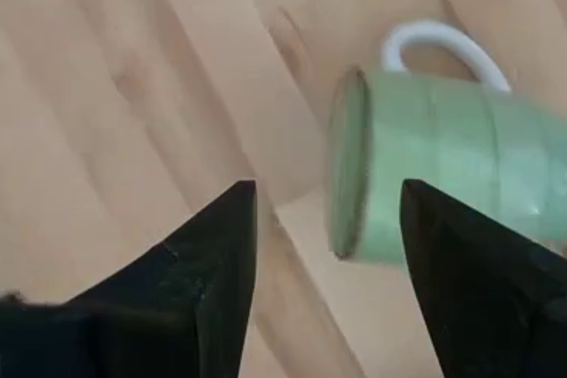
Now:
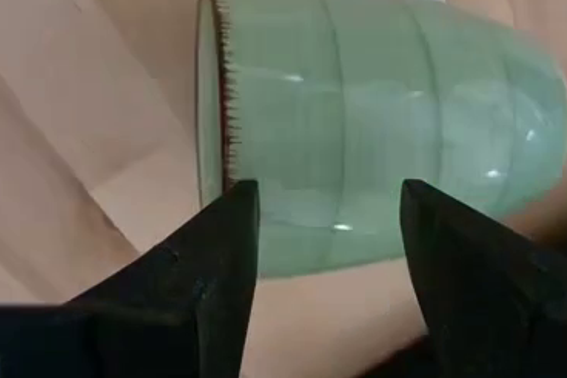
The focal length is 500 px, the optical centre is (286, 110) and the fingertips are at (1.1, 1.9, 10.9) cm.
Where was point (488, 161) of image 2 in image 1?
[529, 202]
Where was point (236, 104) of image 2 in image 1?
[375, 142]
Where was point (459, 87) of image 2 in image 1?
[512, 150]
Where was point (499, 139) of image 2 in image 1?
[538, 189]
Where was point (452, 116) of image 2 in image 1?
[506, 169]
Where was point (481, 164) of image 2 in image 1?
[525, 203]
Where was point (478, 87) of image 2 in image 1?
[525, 152]
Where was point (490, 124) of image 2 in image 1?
[532, 177]
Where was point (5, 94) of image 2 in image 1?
[236, 137]
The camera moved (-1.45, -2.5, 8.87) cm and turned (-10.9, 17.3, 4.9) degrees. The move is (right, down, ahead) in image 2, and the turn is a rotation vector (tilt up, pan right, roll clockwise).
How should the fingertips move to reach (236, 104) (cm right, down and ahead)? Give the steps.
Match in image 1: (375, 142)
Lens distortion: small
Without the rotation = (375, 142) rotated by (10.9, -17.3, -4.9) degrees = (221, 45)
Parallax in y = 45 - 104 = -59 px
Pixels from centre = 45 - 110 = -65 px
Depth = (focal length * move down - pixels from centre * move ahead) / parallax = (500 * (-2.5) - (-65) * 8.87) / (-59) = (-1250 - (-576.55)) / (-59) = -673.45 / (-59) = 11.4 cm
Right of the camera = (x - centre x) * depth / focal length = (236 - 286) * 11.4 / 500 = -1.1 cm
Down from the camera = (y - centre y) * depth / focal length = (104 - 110) * 11.4 / 500 = -0.1 cm
From the fingertips = (right, down, depth) - fingertips = (-1.1, -0.1, 11.4) - (1.1, 1.9, 10.9) = (-2.2, -2.0, 0.5) cm
Between the fingers? maybe
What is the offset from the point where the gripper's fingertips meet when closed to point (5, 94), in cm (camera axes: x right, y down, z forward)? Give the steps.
Match in image 1: (236, 137)
Lens distortion: small
Without the rotation = (236, 137) rotated by (10.9, -17.3, -4.9) degrees = (71, 51)
Parallax in x = 71 - 5 = 66 px
Pixels from centre = 71 - 286 = -215 px
Depth = (focal length * move right - pixels from centre * move ahead) / parallax = (500 * (-1.45) - (-215) * 8.87) / 66 = (-725 - (-1907.05)) / 66 = 1182.05 / 66 = 17.9 cm
Right of the camera = (x - centre x) * depth / focal length = (5 - 286) * 17.9 / 500 = -10.1 cm
Down from the camera = (y - centre y) * depth / focal length = (94 - 110) * 17.9 / 500 = -0.6 cm
From the fingertips = (right, down, depth) - fingertips = (-10.1, -0.6, 17.9) - (1.1, 1.9, 10.9) = (-11.2, -2.5, 7.0) cm
Between the fingers? no
